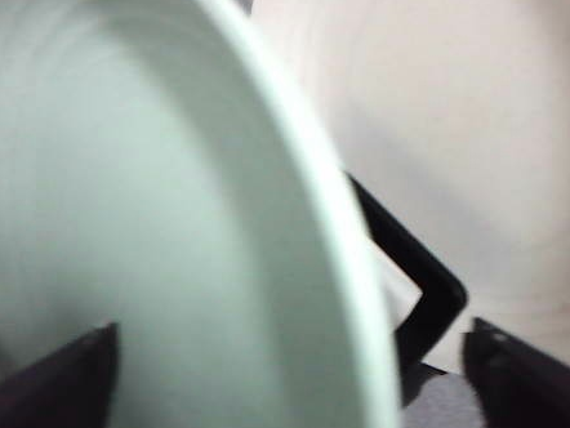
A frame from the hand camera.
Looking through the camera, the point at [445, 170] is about 26 cm away.
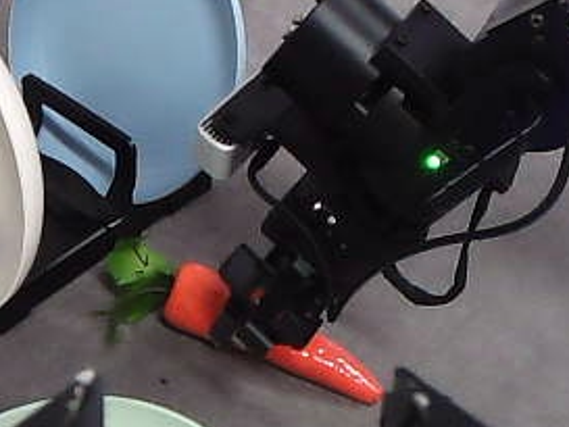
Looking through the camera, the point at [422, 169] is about 42 cm away.
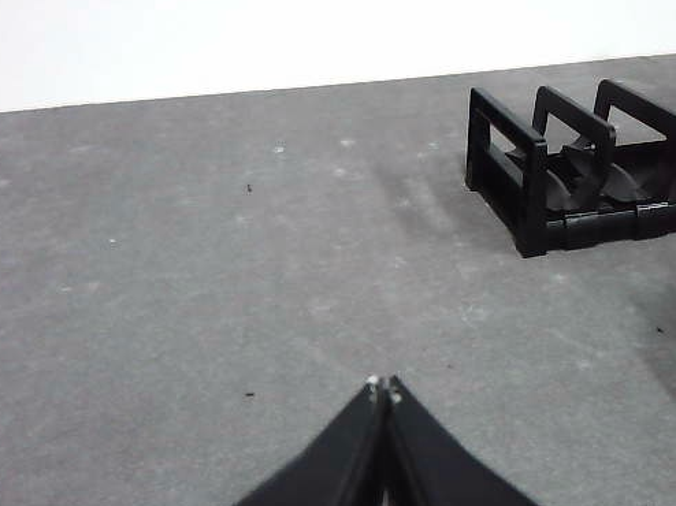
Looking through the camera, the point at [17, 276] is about 41 cm away.
